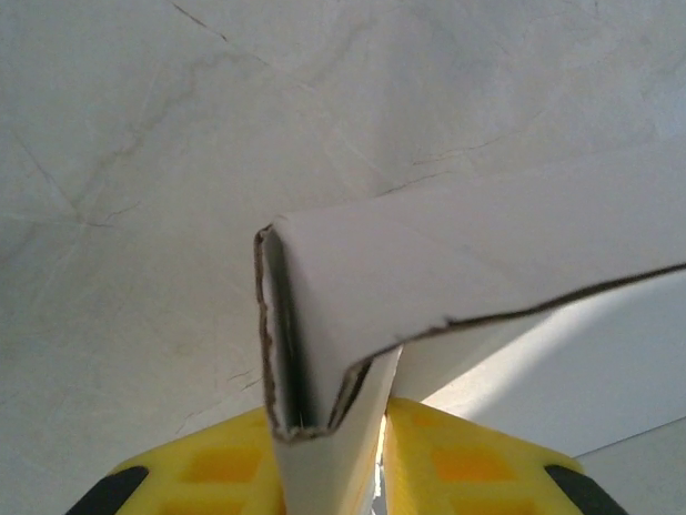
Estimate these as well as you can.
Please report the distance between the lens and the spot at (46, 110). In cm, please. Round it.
It's roughly 11 centimeters from the lens.
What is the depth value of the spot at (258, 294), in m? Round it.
Somewhere near 0.14 meters.
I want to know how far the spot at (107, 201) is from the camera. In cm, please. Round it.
Around 12 centimeters.
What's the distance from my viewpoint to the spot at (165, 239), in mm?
It's 127 millimeters away.
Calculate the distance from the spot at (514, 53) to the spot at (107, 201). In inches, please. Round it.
I'd say 7 inches.
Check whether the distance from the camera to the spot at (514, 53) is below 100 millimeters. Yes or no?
No
